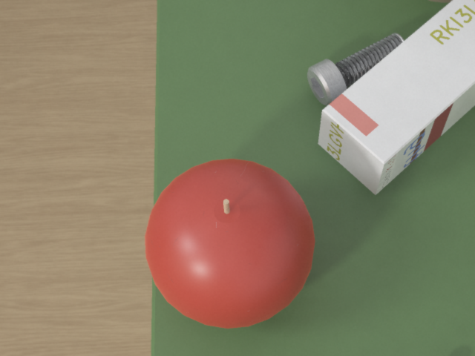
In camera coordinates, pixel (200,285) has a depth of 380 millimetres.
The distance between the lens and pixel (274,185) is 395 millimetres.
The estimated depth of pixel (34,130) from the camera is 1266 millimetres.
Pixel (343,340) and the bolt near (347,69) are 152 millimetres apart.
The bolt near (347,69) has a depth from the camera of 481 millimetres.
